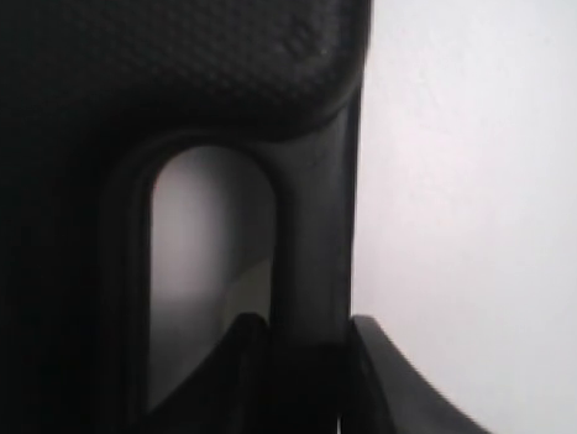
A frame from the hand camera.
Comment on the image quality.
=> The image is somewhat blurry, and the dark areas show little detail.
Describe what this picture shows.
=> A close-up of a black object with a textured surface and a rounded opening, with dark gripper fingertips on either side of a strip of it, against a pale background.
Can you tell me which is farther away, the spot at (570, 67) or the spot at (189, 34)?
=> the spot at (570, 67)
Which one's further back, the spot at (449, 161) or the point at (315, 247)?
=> the spot at (449, 161)
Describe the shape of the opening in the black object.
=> It is a tall slot with a rounded top.
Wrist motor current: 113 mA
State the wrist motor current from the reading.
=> 113 mA
